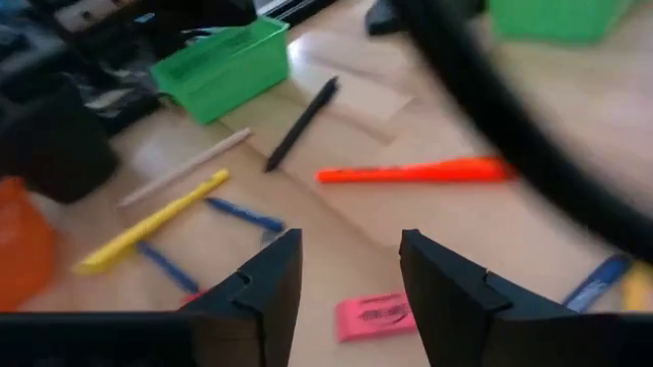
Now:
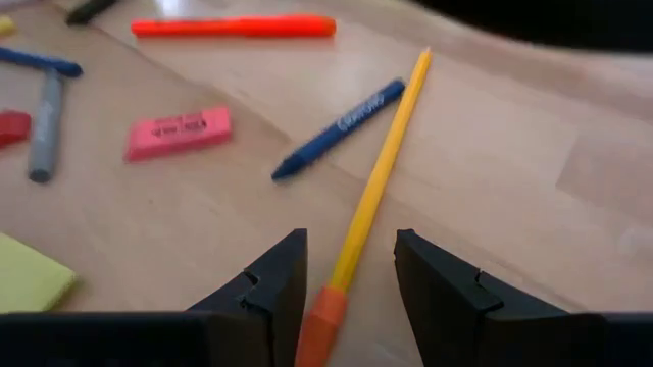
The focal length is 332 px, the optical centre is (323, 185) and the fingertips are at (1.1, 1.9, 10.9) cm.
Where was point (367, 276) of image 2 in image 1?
out of view
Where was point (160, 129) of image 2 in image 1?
[366, 314]
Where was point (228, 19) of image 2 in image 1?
[405, 167]
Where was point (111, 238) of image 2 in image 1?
out of view
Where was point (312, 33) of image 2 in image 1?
[486, 178]
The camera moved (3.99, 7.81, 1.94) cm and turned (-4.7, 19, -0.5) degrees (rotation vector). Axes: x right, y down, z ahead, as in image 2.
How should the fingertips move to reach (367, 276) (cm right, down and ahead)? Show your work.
In image 1: out of view, so can't triangulate
Depth by eye ≈ 11.4 cm
Right of the camera = (x − centre x) × depth / focal length = (367 − 323) × 11.4 / 332 = 1.5 cm
Down from the camera = (y − centre y) × depth / focal length = (276 − 185) × 11.4 / 332 = 3.1 cm
Offset = (right, down, depth) − fingertips = (1.5, 3.1, 11.4) − (1.1, 1.9, 10.9) = (0.4, 1.2, 0.5) cm
Between the fingers? maybe
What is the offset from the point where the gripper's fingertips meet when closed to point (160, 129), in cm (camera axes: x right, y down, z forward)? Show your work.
In image 1: (366, 314)
Lens distortion: small
Corrected for the turn = (366, 314) rotated by (4.7, -19, 0.5) degrees = (254, 285)
Shift in y = 285 − 129 = 156 px
Pixels from centre = 285 − 185 = 100 px
Depth = (focal length × move down − pixels from centre × move ahead) / shift = (332 × 7.81 − 100 × 1.94) / 156 = (2592.92 − 194) / 156 = 2398.92 / 156 = 15.4 cm
Right of the camera = (x − centre x) × depth / focal length = (160 − 323) × 15.4 / 332 = -7.6 cm
Down from the camera = (y − centre y) × depth / focal length = (129 − 185) × 15.4 / 332 = -2.6 cm
Offset = (right, down, depth) − fingertips = (-7.6, -2.6, 15.4) − (1.1, 1.9, 10.9) = (-8.7, -4.5, 4.5) cm
Between the fingers? no
